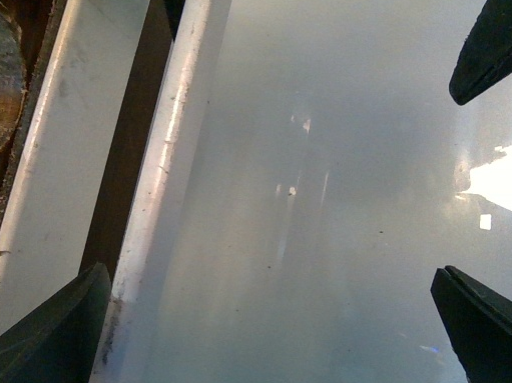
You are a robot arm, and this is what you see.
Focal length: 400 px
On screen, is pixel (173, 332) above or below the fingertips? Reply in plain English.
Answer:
Pixel (173, 332) appears below the fingertips in the picture.
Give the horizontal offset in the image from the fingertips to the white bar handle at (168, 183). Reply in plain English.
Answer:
The off-center distance of the white bar handle at (168, 183) from the gripper centerline is 23 mm left.
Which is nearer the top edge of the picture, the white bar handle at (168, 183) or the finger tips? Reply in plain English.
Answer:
The white bar handle at (168, 183) is nearer the top of the picture than the finger tips.
